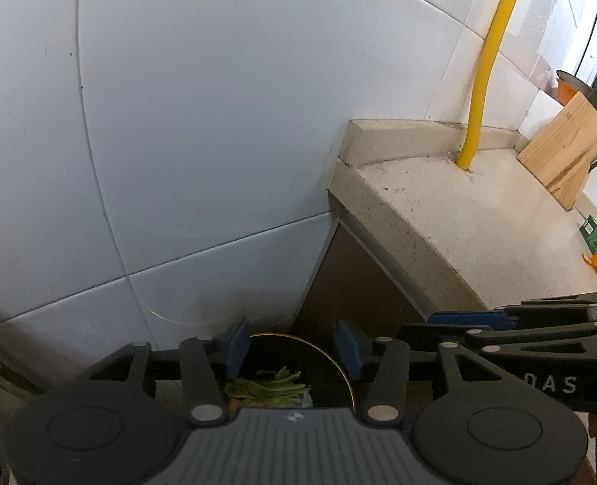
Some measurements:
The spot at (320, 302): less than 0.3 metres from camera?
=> no
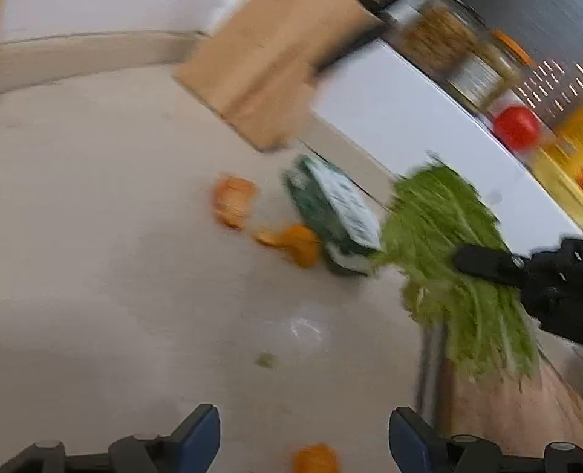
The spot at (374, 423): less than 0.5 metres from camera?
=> yes
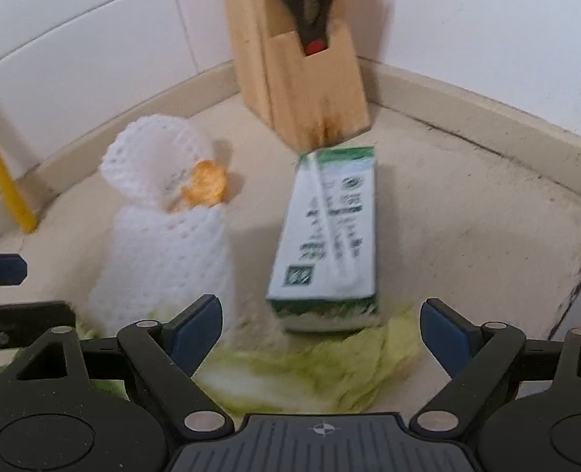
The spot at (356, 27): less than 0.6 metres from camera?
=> yes
